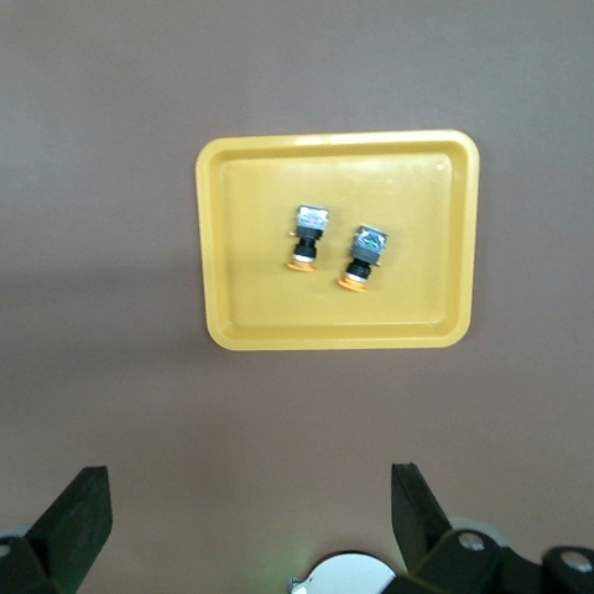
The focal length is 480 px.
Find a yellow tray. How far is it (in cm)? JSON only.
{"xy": [407, 185], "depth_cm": 59.1}
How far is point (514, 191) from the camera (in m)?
0.580
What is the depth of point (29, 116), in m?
0.598
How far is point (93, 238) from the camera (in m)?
0.630
